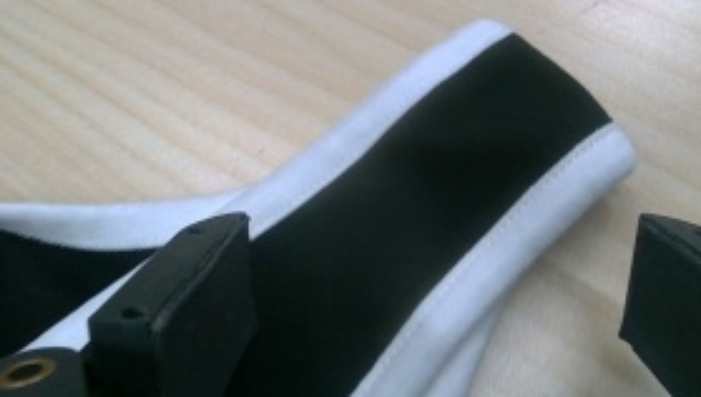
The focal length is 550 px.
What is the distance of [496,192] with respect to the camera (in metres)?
0.104

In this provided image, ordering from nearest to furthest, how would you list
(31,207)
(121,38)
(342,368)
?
1. (342,368)
2. (31,207)
3. (121,38)

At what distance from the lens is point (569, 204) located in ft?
0.325

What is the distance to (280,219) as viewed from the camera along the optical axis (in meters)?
0.112

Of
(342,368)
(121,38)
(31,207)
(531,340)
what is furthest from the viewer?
(121,38)

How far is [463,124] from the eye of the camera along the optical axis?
0.115 m

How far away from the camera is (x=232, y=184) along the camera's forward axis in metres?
0.141

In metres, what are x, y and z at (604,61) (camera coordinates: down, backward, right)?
(-0.038, -0.145, 0.070)

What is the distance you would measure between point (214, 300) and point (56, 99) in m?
0.111

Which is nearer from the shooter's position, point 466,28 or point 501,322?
point 501,322

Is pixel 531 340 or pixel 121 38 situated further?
pixel 121 38

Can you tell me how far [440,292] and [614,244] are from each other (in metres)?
0.051

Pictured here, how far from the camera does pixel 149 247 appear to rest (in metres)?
0.115

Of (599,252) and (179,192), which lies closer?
(599,252)

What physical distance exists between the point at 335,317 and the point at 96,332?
0.042 meters

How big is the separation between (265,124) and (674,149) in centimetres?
10.5

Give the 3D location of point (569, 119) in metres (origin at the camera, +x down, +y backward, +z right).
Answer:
(-0.016, -0.109, 0.045)

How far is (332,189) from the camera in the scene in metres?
0.114

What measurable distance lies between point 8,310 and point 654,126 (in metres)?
0.152

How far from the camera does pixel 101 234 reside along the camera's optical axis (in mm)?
122

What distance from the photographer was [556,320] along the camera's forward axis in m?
0.116

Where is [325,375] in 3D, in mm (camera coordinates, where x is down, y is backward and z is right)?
(30, -93, -4)

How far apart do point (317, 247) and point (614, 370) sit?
6.7cm
